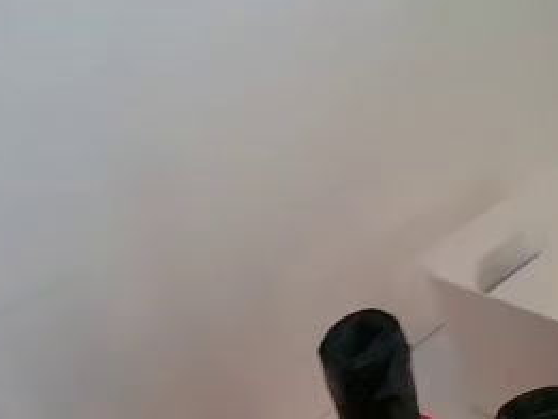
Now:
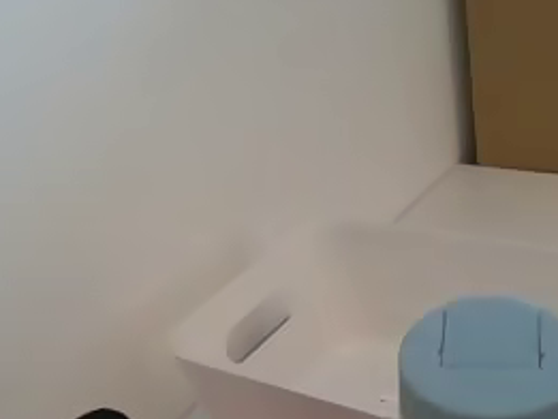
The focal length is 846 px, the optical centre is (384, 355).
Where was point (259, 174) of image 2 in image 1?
[522, 108]
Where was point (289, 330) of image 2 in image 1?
[538, 267]
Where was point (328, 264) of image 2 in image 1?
out of view
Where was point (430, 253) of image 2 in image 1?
out of view
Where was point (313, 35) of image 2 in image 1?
out of view
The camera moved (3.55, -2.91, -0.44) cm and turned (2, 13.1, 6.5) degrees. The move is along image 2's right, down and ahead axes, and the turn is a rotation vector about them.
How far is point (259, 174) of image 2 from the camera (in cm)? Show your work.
Same point in image 1: (522, 108)
Lens distortion: small
Corrected for the turn = (522, 108) rotated by (-2, -13.1, -6.5) degrees = (301, 139)
Shift in x = 301 - 259 = 42 px
Pixels from centre = 301 - 384 = -83 px
Depth = (focal length * move right - pixels from centre * move ahead) / shift = (846 * 3.55 - (-83) * (-0.44)) / 42 = (3003.3 - 36.52) / 42 = 2966.78 / 42 = 70.6 cm
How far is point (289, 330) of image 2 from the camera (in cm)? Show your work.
Same point in image 1: (538, 267)
Lens distortion: small
Corrected for the turn = (538, 267) rotated by (-2, -13.1, -6.5) degrees = (334, 292)
Shift in x = 334 - 289 = 45 px
Pixels from centre = 334 - 384 = -50 px
Depth = (focal length * move right - pixels from centre * move ahead) / shift = (846 * 3.55 - (-50) * (-0.44)) / 45 = (3003.3 - 22) / 45 = 2981.3 / 45 = 66.3 cm
